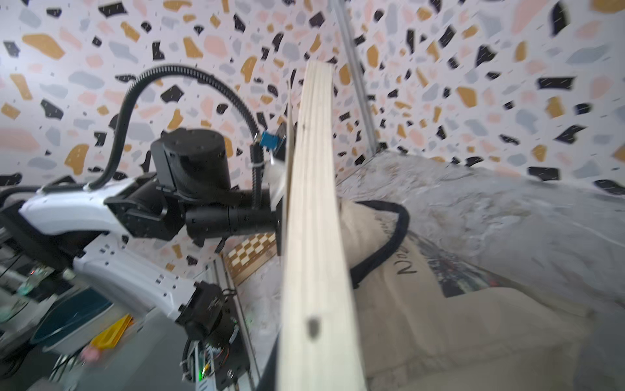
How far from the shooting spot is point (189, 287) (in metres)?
0.43

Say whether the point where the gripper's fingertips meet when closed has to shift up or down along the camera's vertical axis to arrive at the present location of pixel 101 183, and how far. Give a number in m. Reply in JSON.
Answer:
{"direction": "up", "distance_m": 0.064}

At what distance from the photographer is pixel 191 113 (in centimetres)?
63.7

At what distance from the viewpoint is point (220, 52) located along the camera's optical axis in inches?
24.81

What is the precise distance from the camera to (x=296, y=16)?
0.69 metres

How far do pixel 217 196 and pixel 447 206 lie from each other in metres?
0.55

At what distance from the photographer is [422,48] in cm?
59.0

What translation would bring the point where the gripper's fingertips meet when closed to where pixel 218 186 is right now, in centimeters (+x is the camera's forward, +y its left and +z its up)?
(14.4, 9.9, 5.9)

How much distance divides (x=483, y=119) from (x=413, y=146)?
241 mm

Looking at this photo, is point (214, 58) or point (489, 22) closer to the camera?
point (489, 22)

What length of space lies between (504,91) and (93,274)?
0.87 metres

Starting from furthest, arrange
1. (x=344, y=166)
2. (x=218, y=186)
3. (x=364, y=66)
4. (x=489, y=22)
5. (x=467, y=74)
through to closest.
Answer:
(x=344, y=166), (x=364, y=66), (x=467, y=74), (x=489, y=22), (x=218, y=186)

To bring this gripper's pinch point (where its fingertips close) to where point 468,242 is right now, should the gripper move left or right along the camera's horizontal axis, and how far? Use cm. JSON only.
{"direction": "right", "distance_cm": 33.6}

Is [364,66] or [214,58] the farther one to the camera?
[364,66]

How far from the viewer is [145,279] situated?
0.38 meters

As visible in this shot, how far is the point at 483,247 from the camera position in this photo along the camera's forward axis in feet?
1.44

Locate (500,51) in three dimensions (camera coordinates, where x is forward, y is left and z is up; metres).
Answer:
(0.463, -0.408, 0.283)

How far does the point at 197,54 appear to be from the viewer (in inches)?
23.90

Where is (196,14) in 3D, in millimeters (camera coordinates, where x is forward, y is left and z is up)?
(583, 298, 448)

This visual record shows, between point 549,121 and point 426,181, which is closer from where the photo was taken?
point 549,121

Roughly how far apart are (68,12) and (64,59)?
92 mm

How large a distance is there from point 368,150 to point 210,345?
0.82 meters

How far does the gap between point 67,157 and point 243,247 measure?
0.49 metres

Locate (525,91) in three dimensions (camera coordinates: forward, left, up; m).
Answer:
(0.465, -0.462, 0.205)

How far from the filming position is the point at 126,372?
0.55 m

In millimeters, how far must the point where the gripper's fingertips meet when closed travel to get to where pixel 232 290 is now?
596

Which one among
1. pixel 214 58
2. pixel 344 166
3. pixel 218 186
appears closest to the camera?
pixel 218 186
